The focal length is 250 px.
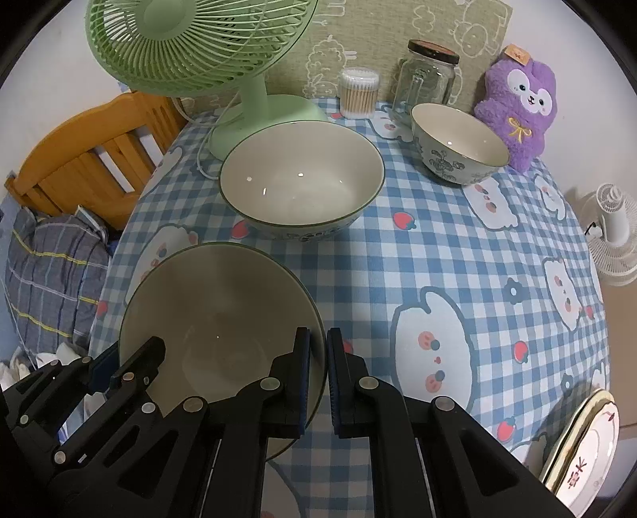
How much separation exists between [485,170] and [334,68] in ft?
0.93

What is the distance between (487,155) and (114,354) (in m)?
0.40

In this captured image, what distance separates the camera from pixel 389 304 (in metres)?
0.20

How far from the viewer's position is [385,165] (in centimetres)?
26.5

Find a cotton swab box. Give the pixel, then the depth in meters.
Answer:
(358, 93), 0.268 meters

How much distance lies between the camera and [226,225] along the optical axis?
23.1 centimetres

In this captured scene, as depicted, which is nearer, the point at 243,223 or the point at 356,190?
the point at 356,190

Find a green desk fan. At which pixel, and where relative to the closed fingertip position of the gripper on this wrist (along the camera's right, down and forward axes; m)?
(254, 107), offset (-0.081, -0.251, 0.128)

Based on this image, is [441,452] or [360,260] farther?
[360,260]

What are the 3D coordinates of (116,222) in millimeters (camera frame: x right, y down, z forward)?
(-666, -170, 601)

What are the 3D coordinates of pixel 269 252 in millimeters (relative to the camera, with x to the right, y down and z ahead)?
(-42, -19, 218)

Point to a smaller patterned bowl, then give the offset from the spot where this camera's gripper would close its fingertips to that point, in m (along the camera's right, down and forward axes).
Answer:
[457, 139], offset (0.179, -0.207, 0.112)

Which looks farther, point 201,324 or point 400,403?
point 201,324

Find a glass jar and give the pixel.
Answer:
(426, 75)

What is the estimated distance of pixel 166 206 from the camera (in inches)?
9.68

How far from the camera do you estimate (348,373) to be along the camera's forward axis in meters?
0.09

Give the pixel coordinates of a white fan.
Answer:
(613, 227)

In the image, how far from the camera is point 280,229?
0.495 feet

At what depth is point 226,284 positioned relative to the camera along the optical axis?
15.2 cm

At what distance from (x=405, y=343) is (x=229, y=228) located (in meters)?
0.19

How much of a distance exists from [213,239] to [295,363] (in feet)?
0.58

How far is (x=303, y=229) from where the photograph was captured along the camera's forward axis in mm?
149

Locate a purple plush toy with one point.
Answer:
(513, 107)
